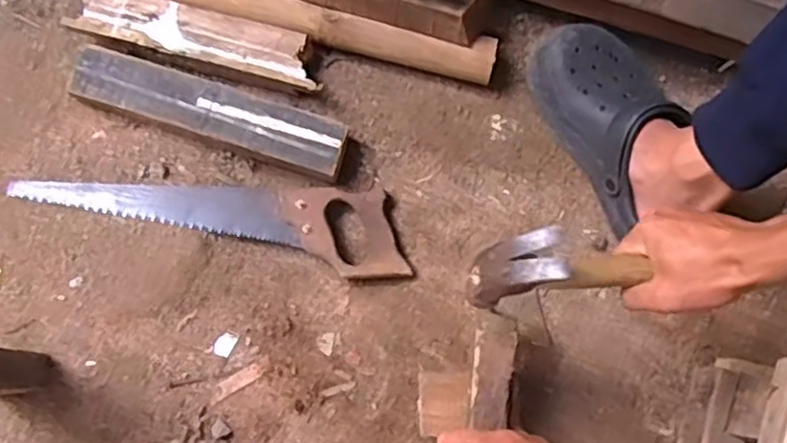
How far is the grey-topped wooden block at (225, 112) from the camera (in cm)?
77.0
